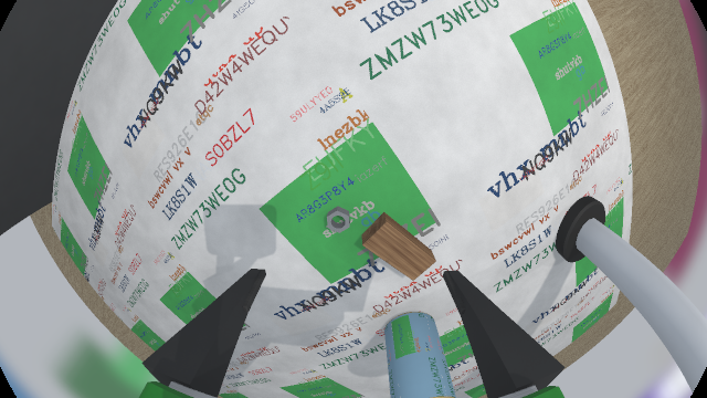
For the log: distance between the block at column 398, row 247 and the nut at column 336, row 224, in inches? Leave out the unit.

2.3

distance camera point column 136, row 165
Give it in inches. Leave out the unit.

8.0

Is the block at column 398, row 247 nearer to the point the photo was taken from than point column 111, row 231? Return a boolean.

true

